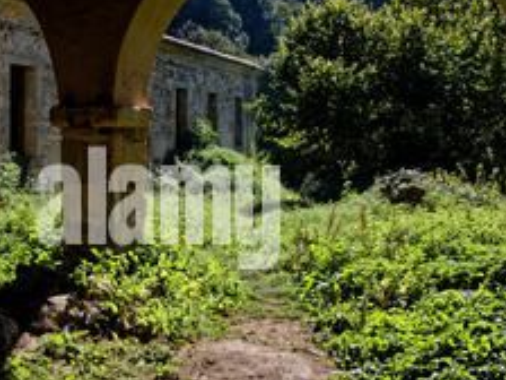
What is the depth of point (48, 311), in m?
5.512
